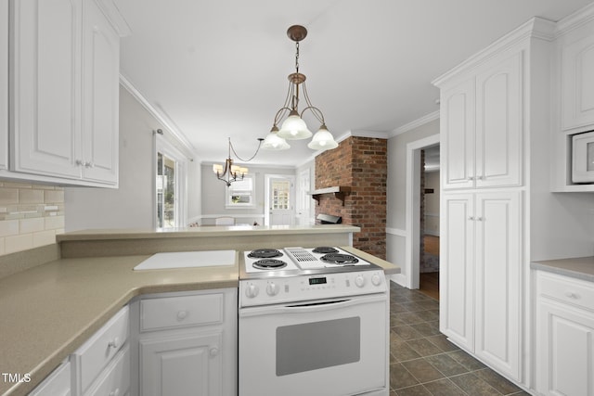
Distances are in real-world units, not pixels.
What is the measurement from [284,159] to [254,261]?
16.2ft

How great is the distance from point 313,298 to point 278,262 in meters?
0.30

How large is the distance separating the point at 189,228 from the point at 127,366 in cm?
100

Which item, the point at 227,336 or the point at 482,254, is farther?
the point at 482,254

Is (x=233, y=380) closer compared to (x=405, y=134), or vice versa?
(x=233, y=380)

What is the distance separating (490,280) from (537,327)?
1.15 ft

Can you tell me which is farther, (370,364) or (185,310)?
(370,364)

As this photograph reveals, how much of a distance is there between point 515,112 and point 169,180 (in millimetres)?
4366

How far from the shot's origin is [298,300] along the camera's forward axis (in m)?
1.33

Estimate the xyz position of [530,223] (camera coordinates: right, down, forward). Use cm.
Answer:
(146, 16, 162)

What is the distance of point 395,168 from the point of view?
3.88m

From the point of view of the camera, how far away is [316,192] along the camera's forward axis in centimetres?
470

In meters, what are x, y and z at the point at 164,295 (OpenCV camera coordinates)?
(-0.61, 0.45, 1.19)

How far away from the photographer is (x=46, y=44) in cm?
99

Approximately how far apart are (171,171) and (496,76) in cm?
430

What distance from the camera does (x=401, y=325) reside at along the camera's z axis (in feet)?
8.52

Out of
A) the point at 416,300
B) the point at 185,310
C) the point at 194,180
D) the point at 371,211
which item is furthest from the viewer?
the point at 194,180

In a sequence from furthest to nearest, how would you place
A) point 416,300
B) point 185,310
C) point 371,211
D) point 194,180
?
1. point 194,180
2. point 371,211
3. point 416,300
4. point 185,310

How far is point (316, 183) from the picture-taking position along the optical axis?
18.0 ft

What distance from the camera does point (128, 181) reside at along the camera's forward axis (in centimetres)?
255

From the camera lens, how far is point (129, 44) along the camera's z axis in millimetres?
1797

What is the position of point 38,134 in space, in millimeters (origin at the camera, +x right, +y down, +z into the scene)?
(-953, -236, 952)

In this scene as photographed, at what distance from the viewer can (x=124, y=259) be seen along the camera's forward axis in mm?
1643
